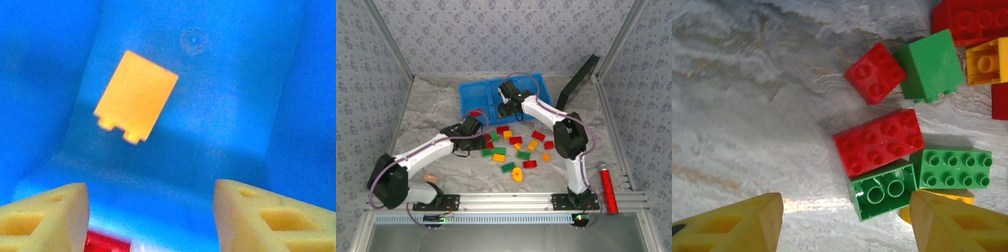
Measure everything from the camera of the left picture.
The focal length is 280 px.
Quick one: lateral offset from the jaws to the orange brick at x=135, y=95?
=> 0.8 cm left
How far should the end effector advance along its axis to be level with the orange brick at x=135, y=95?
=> 6.3 cm
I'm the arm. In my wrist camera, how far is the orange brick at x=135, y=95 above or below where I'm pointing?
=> 0.5 cm up
